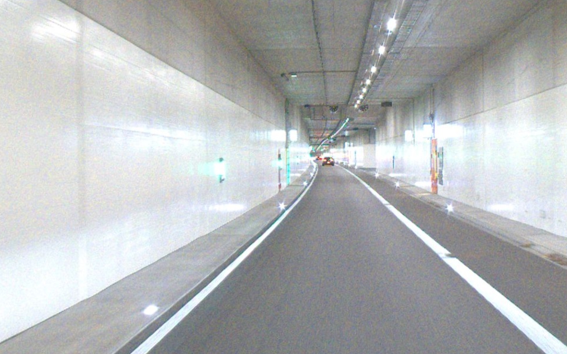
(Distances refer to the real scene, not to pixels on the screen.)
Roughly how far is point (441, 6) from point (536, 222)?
543 cm

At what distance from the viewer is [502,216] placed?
82.5 feet

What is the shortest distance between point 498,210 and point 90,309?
19.6 metres

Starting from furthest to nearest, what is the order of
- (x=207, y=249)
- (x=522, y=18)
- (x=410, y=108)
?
1. (x=410, y=108)
2. (x=522, y=18)
3. (x=207, y=249)

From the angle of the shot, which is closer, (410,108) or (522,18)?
(522,18)

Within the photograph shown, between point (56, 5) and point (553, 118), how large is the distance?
13.5 meters

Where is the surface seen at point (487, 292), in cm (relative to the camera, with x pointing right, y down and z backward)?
(237, 129, -1096)

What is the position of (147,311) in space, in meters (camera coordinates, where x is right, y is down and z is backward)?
(-1.35, 1.29, -9.72)

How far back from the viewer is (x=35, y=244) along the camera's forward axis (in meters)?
8.94

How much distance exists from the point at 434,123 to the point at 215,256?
100ft

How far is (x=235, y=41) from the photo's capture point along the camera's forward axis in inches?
1059

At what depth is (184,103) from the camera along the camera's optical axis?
17496 mm

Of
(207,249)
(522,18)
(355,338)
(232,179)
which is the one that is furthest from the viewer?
(232,179)

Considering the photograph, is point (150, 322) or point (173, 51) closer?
point (150, 322)

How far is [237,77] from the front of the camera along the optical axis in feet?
88.2

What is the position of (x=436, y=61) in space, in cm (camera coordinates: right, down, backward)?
(575, -415, -3550)

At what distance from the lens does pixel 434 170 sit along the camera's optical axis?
44.1m

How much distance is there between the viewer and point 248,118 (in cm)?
3063

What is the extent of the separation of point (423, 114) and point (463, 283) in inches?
1534

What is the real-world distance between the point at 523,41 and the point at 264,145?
597 inches

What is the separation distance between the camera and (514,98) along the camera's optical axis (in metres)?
25.1

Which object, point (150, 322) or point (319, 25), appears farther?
point (319, 25)

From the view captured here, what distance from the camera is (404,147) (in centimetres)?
6483
